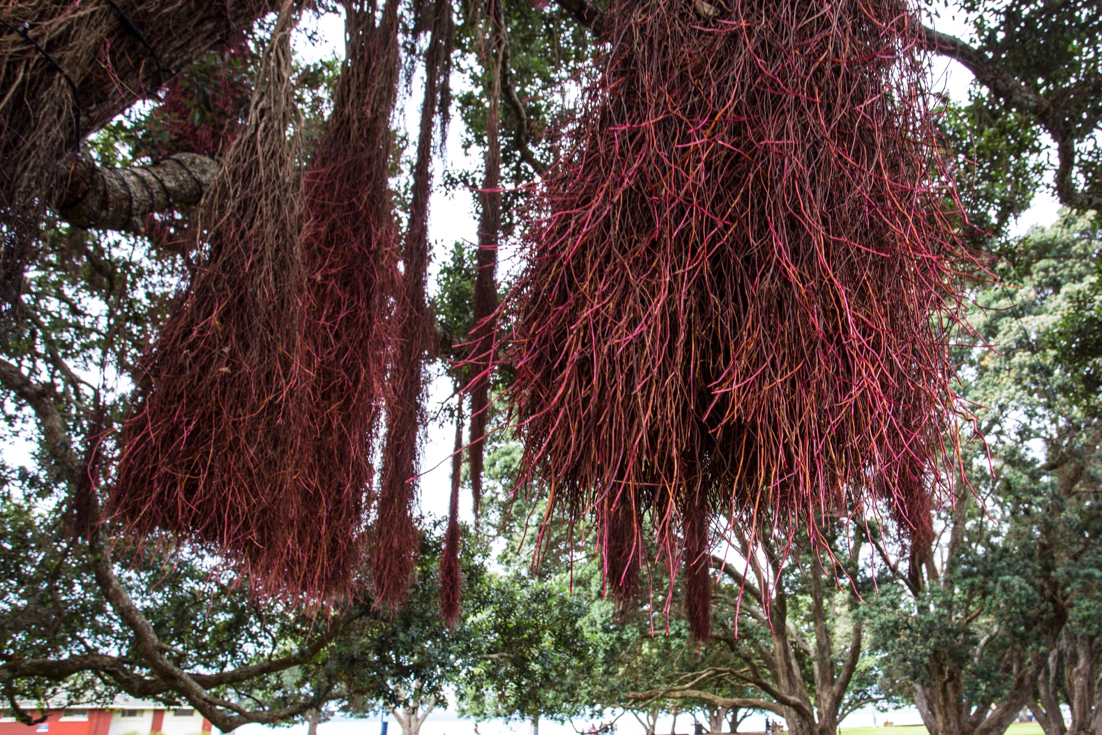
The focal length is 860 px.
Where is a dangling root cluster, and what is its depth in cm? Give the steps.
Location: (233, 365)
Opposite edges: (219, 546), (285, 8)
Span in the image = sqrt((285 - 219)^2 + (546 - 8)^2) = 542 px
Physical span: about 125.7 cm
Depth = focal length * physical span / span in the image = 860 * 125.7 / 542 = 199.5 cm
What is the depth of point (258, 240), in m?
2.00
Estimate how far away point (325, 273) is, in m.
2.38
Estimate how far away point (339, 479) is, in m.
2.43
